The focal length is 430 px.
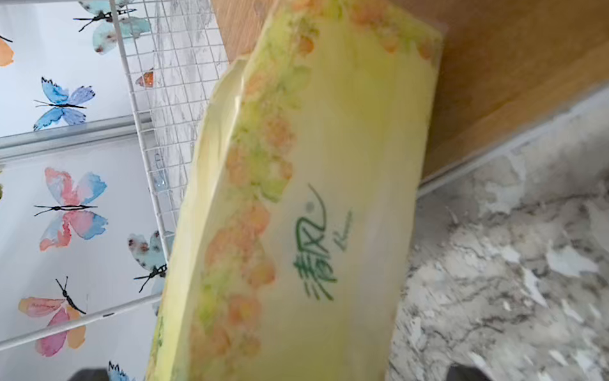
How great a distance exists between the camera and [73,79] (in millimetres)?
658

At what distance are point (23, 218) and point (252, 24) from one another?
672 mm

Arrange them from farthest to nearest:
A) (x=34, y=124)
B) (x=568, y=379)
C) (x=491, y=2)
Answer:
(x=34, y=124)
(x=568, y=379)
(x=491, y=2)

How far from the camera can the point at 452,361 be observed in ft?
0.585

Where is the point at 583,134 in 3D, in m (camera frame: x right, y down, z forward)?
(0.069, -0.014, 0.114)

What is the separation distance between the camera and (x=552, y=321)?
135 mm

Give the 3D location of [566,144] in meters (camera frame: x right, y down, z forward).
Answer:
(0.067, -0.012, 0.118)

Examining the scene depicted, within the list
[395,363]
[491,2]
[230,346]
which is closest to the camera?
[230,346]

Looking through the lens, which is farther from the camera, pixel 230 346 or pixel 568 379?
pixel 568 379

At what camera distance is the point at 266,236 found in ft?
0.306

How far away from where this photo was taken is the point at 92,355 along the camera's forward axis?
68.6 centimetres

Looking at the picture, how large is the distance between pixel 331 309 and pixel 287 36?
0.193 ft

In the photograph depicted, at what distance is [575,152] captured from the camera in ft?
0.382

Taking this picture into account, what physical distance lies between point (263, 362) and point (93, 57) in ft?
2.215

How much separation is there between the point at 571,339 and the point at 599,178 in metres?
0.045

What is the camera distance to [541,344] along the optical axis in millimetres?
141

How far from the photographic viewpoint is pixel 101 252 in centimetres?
73.9

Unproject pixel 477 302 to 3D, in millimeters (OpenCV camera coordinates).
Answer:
(59, 35, 159)

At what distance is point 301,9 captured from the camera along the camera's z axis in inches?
3.92

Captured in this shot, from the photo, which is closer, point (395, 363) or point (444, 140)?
point (444, 140)

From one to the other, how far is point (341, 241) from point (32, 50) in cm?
65.8

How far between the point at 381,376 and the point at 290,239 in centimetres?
3.4
